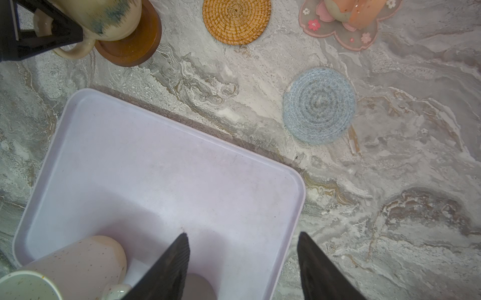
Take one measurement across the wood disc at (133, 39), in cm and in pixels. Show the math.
Actual span ~ 10.1 cm
Edge pixels: (109, 61), (159, 17)
Span in pixels = sqrt((159 - 109)**2 + (61 - 17)**2) = 67 px
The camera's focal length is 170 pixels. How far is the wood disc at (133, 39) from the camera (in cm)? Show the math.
Distance from the camera = focal length * actual span / span in pixels = 170 * 10.1 / 67 = 25.6 cm
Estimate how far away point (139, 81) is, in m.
0.271
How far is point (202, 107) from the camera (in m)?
0.264
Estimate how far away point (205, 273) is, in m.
0.247
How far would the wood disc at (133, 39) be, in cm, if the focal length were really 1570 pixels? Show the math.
Distance from the camera = focal length * actual span / span in pixels = 1570 * 10.1 / 67 = 236.7 cm
